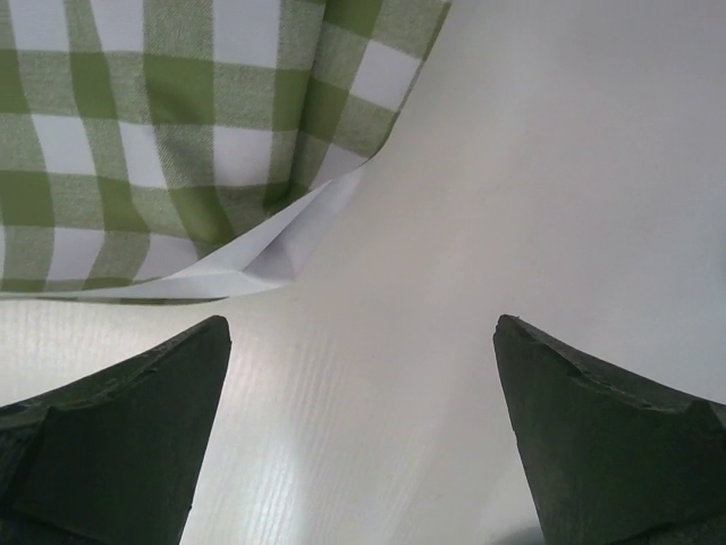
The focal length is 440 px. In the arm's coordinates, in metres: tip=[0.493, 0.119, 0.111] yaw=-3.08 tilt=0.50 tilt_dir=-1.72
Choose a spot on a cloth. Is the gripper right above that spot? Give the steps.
Cloth: at (167, 124)
Where the gripper would land: (340, 231)
Error right in the picture ~ -0.069 m
Error up in the picture ~ 0.059 m
Picture right, in the arm's axes = (cos(yaw), sin(yaw)) = (cos(-3.08), sin(-3.08)) = (-0.998, -0.062)
Picture up, in the arm's axes = (-sin(yaw), cos(yaw)) = (0.062, -0.998)
Move = error right * picture right + error up * picture up = -0.069 * (-0.998, -0.062) + 0.059 * (0.062, -0.998) = (0.073, -0.055) m
Target = tip + move = (0.493, 0.119) + (0.073, -0.055) = (0.566, 0.064) m
Length of the move = sqrt(0.073**2 + (-0.055)**2) = 0.091 m
Lined up (within 0.02 m)? 0.091 >= 0.02, so no
